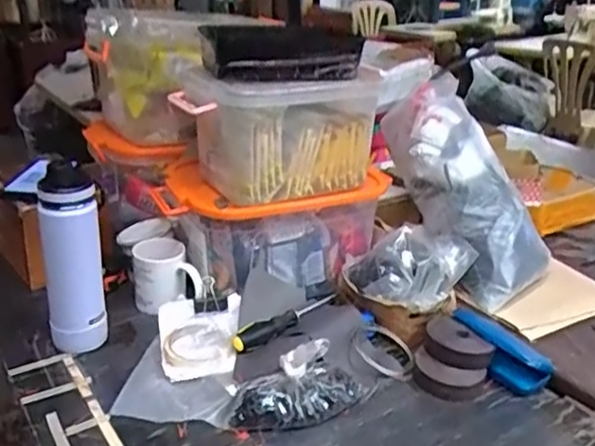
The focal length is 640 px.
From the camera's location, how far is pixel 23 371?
2.807ft

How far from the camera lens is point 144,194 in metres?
1.16

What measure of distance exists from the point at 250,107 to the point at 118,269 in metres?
0.38

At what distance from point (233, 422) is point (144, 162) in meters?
0.53

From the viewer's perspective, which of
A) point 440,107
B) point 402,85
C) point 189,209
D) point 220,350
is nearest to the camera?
point 220,350

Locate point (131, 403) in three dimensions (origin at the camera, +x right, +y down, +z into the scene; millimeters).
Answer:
(-207, 225, 797)

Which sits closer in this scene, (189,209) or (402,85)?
(189,209)

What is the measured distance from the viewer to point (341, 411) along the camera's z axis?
78.8 cm

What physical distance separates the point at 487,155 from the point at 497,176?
0.143ft

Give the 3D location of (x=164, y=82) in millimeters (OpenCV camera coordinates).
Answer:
(-220, -232, 1054)

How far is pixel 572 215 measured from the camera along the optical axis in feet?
4.14

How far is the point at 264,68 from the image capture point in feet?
2.76

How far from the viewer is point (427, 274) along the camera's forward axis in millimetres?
912

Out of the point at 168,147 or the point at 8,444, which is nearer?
the point at 168,147

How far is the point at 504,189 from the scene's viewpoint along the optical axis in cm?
102.9

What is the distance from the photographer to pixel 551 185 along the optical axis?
137.8 centimetres

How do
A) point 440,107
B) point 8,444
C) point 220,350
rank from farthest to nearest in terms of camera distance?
point 8,444 → point 440,107 → point 220,350

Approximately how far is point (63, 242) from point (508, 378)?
62.3cm

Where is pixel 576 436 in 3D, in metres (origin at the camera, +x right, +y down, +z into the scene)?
(0.346, 0.265, 0.792)

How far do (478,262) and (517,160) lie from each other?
48.6 centimetres

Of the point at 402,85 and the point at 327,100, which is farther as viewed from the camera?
the point at 402,85

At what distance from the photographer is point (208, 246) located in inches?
36.79

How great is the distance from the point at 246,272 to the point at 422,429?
34.8cm
